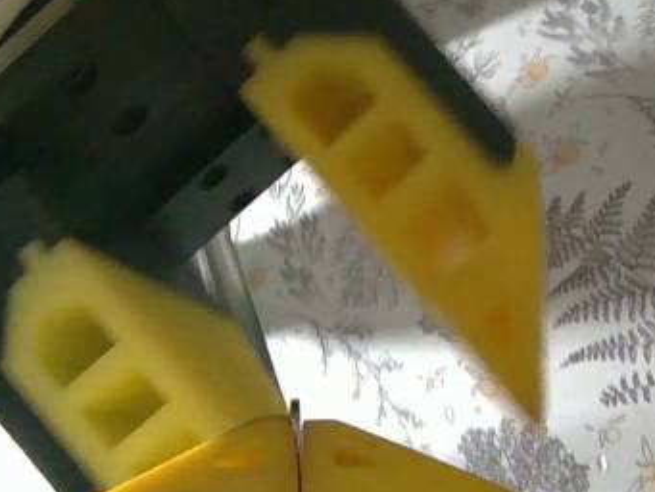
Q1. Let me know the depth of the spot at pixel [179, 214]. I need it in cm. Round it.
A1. 15cm

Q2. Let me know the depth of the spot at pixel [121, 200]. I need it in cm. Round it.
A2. 14cm

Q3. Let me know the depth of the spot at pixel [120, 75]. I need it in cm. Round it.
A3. 12cm

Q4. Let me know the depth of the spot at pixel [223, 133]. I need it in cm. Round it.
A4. 14cm

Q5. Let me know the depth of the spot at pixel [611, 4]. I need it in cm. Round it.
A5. 40cm

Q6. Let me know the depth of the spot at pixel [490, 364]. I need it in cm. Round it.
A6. 10cm

